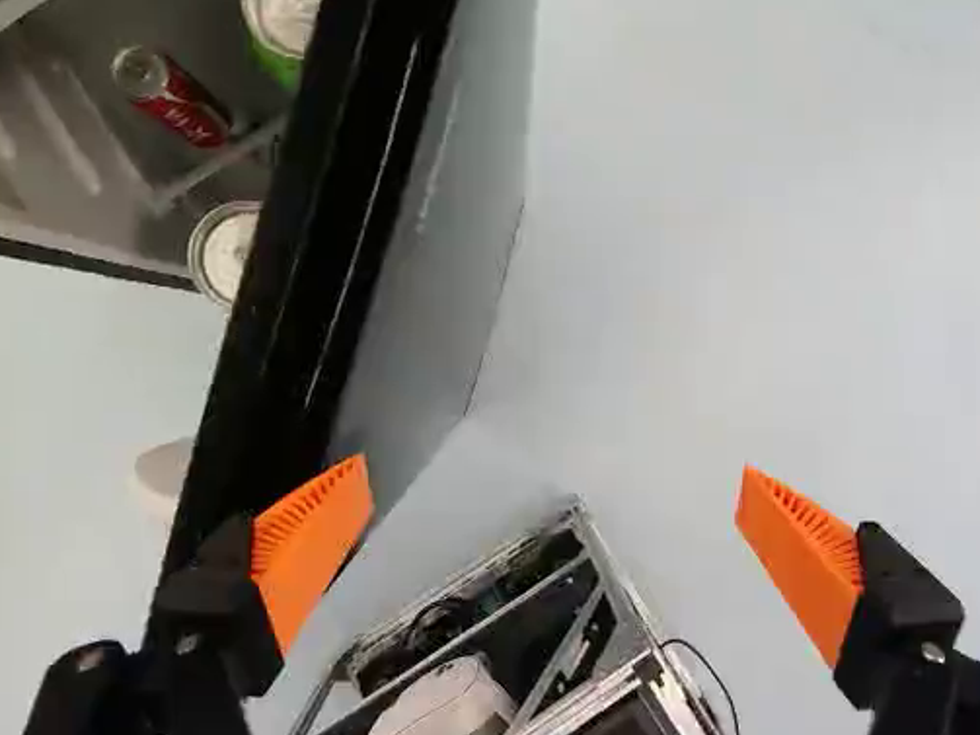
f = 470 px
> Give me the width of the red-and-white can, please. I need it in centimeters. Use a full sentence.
To grasp the red-and-white can, the gripper must open about 5.2 centimeters.
